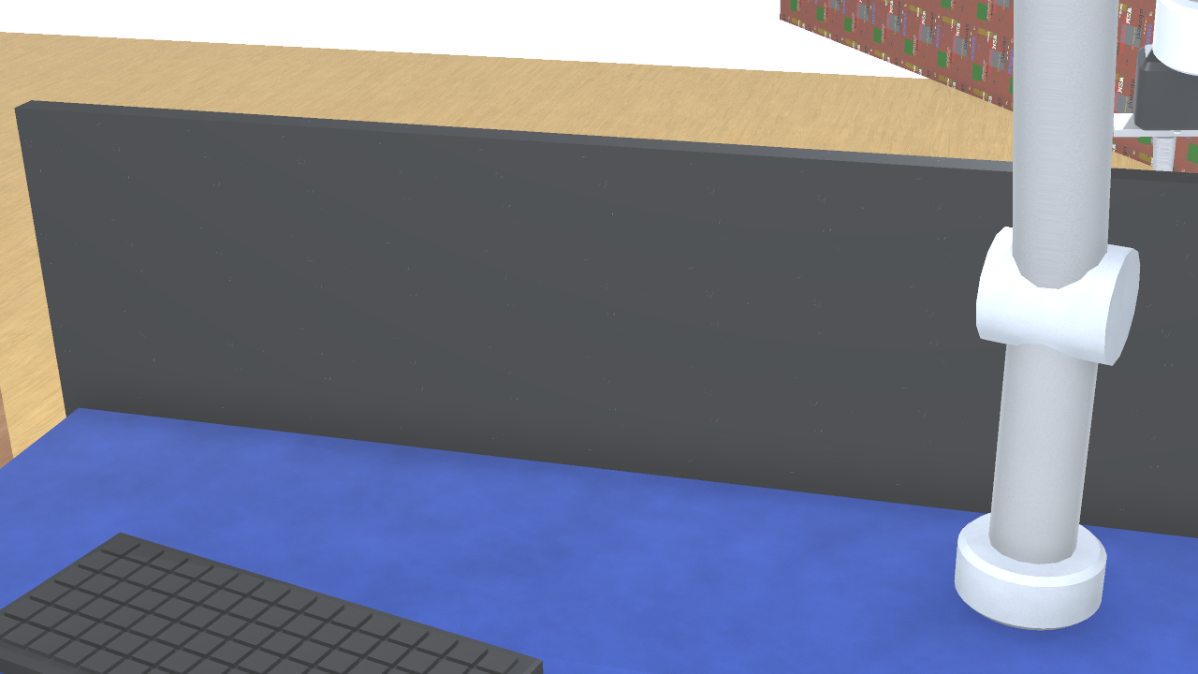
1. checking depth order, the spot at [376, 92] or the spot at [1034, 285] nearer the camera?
In the comparison between the spot at [376, 92] and the spot at [1034, 285], the closer to the camera is the spot at [1034, 285].
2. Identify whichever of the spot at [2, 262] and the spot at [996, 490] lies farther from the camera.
Ranking the spot at [2, 262] and the spot at [996, 490] by depth, the farther comes out as the spot at [2, 262].
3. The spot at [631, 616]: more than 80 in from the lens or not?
nope
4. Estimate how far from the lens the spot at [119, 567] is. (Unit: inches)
The distance from the camera to the spot at [119, 567] is 37.1 in.
